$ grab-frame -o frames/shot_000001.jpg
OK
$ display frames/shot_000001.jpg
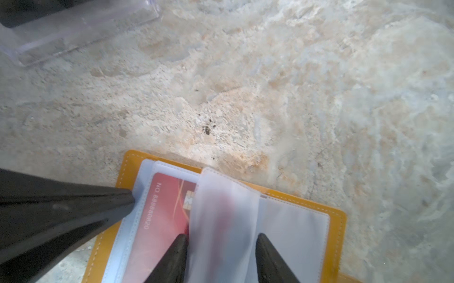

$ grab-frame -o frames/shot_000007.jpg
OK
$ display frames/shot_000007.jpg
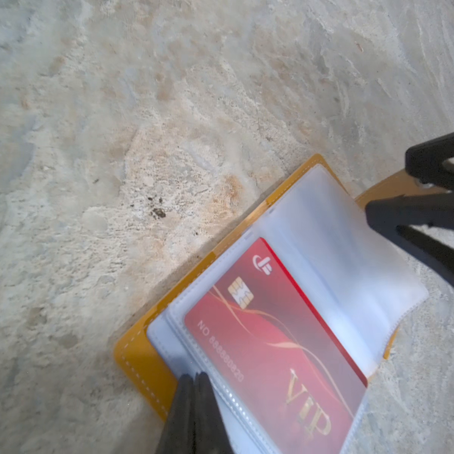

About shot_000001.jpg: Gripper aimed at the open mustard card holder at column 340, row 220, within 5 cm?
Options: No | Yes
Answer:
No
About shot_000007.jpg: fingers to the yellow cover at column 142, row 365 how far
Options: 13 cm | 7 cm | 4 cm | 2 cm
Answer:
2 cm
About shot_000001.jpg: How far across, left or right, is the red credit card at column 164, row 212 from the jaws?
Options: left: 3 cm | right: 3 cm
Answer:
left: 3 cm
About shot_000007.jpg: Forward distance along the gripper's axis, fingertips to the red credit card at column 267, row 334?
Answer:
2 cm.
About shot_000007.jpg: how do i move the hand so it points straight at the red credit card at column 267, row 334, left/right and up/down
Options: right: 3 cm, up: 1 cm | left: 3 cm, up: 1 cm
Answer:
right: 3 cm, up: 1 cm
